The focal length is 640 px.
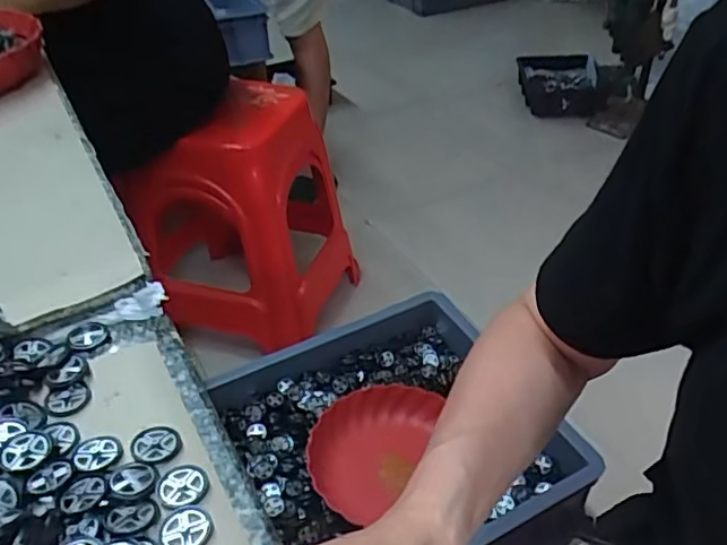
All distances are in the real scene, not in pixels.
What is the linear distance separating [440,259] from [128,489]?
153.4cm

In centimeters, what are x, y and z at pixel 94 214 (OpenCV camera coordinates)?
(-30.1, -6.4, 75.5)

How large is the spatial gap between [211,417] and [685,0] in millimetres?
2129

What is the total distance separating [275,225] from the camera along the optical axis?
1300 mm

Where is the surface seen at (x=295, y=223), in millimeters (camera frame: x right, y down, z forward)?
(-163, -118, 1596)

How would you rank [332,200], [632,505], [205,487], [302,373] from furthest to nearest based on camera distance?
[332,200] > [302,373] > [632,505] > [205,487]

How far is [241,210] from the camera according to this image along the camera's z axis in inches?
49.73

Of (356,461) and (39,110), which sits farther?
(356,461)

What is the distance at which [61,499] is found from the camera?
0.362 meters

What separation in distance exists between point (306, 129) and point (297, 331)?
45.6cm

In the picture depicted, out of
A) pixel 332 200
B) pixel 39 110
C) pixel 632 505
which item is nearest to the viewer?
pixel 632 505

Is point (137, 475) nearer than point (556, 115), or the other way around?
point (137, 475)

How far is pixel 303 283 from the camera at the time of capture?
1359 millimetres

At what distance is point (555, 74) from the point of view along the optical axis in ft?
7.656

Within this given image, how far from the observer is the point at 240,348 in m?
1.467

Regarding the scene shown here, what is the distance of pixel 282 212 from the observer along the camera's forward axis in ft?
4.301

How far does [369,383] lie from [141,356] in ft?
1.788

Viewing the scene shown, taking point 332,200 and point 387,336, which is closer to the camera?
point 387,336

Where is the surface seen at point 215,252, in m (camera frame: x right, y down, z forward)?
(-0.372, -0.047, 1.671)

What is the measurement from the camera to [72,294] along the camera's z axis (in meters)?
0.828

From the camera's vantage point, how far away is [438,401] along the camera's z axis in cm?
95.8

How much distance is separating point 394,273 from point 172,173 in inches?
27.44

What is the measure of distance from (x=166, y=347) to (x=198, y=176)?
764 millimetres
